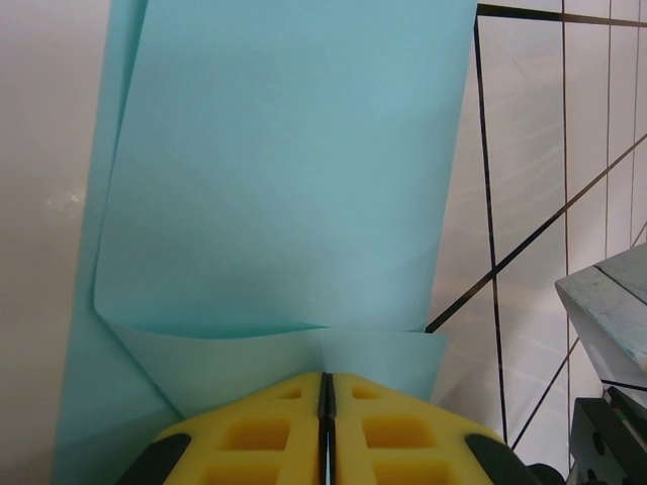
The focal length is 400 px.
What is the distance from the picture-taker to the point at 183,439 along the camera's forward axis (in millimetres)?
63

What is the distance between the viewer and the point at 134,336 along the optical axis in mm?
68

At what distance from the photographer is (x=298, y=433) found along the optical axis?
0.064 m

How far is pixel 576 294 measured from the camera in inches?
3.54

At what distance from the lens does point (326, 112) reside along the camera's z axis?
93mm

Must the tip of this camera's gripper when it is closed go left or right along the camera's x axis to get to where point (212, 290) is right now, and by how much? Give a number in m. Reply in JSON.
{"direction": "left", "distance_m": 0.022}

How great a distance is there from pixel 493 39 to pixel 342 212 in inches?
4.20

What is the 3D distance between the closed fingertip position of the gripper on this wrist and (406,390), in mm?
43

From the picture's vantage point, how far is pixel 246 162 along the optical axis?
0.079m

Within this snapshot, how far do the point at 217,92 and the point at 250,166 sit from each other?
0.015 m

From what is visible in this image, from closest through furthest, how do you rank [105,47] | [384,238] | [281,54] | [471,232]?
[105,47] → [281,54] → [384,238] → [471,232]

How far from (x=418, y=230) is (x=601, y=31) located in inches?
9.32

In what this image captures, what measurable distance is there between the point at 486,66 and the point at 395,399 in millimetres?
130

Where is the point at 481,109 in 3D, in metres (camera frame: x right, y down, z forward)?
(0.060, -0.051, 0.149)

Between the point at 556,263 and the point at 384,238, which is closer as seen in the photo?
the point at 384,238

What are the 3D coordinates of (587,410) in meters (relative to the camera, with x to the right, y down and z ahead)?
(0.087, 0.054, 0.130)

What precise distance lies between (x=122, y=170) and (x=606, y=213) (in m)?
0.348

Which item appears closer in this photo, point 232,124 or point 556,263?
point 232,124

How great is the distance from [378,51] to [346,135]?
0.090ft

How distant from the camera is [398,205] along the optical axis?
116mm

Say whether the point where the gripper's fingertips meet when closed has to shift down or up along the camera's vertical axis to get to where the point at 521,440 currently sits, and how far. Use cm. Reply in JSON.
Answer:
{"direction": "down", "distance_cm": 6.9}

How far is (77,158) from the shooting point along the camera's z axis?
0.197 feet

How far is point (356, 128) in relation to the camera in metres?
0.101

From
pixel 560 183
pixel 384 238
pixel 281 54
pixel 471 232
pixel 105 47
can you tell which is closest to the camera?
pixel 105 47

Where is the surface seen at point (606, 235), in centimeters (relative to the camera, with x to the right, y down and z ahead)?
(22.4, -0.7, 31.1)

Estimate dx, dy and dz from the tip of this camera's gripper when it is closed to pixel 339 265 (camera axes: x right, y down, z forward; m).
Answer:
(0.003, -0.029, 0.007)

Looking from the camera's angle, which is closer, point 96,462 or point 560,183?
point 96,462
